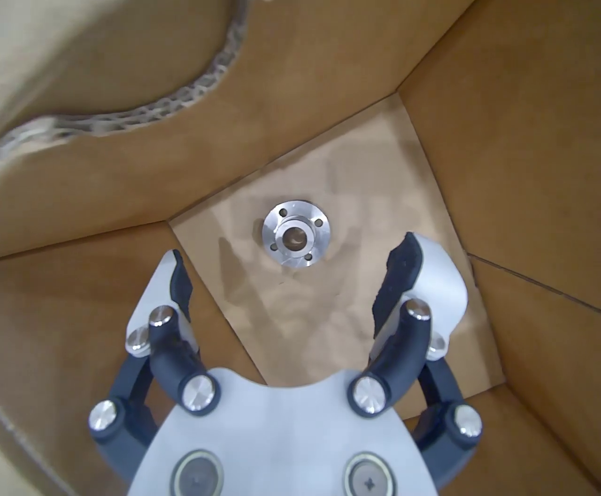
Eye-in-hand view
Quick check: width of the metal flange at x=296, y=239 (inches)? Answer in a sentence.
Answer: From the image, the width of the metal flange at x=296, y=239 is estimated at 2.2 in.
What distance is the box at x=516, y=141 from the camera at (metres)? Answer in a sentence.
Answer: The box at x=516, y=141 appears at a camera distance of 0.099 m.
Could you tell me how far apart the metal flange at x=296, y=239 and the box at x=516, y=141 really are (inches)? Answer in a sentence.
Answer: The box at x=516, y=141 lies at a distance from the metal flange at x=296, y=239 of about 5.7 in.
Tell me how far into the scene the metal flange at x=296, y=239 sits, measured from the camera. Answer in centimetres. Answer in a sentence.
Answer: From where the picture was taken, the metal flange at x=296, y=239 is about 18.4 cm away.
